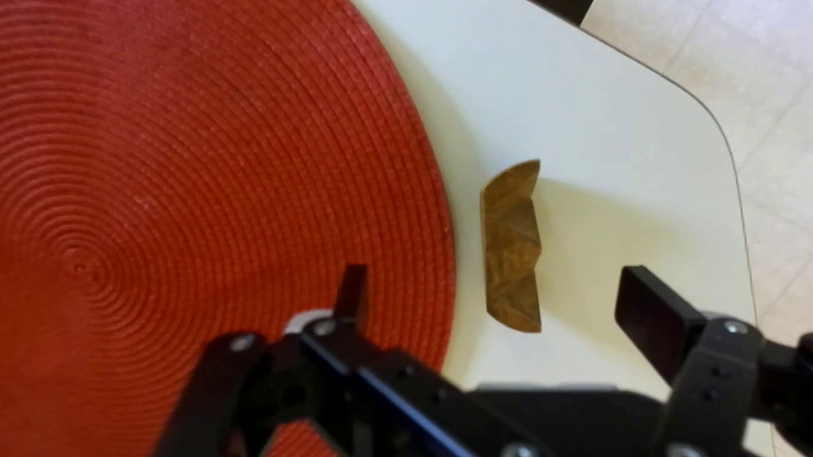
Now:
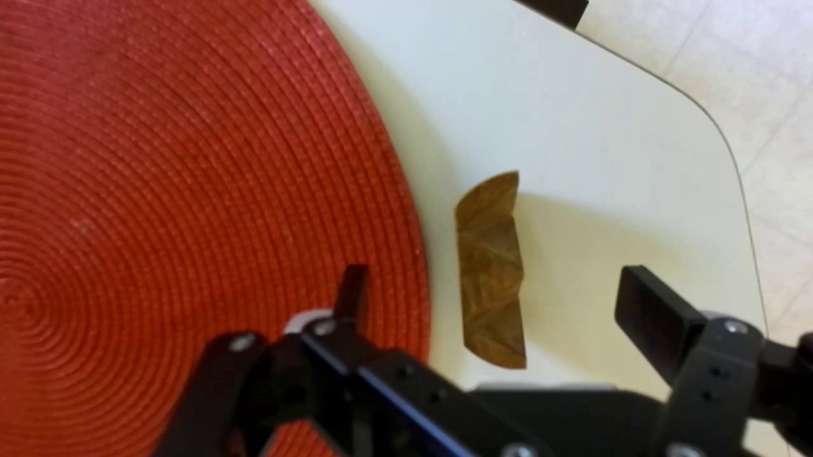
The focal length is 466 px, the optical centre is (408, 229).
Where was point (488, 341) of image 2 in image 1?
[508, 307]
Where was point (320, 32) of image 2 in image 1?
[364, 32]
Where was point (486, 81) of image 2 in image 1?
[512, 78]
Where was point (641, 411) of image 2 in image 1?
on the gripper
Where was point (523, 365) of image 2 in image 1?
[538, 330]
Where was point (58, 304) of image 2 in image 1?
[121, 273]
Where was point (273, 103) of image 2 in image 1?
[320, 95]
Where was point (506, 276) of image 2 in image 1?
[526, 251]
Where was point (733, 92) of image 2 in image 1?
[739, 79]
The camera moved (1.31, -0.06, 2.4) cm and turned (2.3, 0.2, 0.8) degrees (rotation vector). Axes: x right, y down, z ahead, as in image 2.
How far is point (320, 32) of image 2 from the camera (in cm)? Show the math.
In image 1: (364, 32)
Lens distortion: small
With the camera's turn undone = (364, 32) rotated by (-2.3, -0.2, -0.8) degrees = (360, 54)
Shift in x = 360 - 320 = 40 px
Pixels from centre = 360 - 408 = -48 px
Depth = (focal length * move right - pixels from centre * move ahead) / shift = (466 * 1.31 - (-48) * 2.4) / 40 = (610.46 - (-115.2)) / 40 = 725.66 / 40 = 18.1 cm
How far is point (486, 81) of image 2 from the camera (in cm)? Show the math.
In image 1: (512, 78)
Lens distortion: small
With the camera's turn undone = (512, 78) rotated by (-2.3, -0.2, -0.8) degrees = (507, 97)
Shift in x = 507 - 486 = 21 px
Pixels from centre = 507 - 408 = 99 px
Depth = (focal length * move right - pixels from centre * move ahead) / shift = (466 * 1.31 - 99 * 2.4) / 21 = (610.46 - 237.6) / 21 = 372.86 / 21 = 17.8 cm
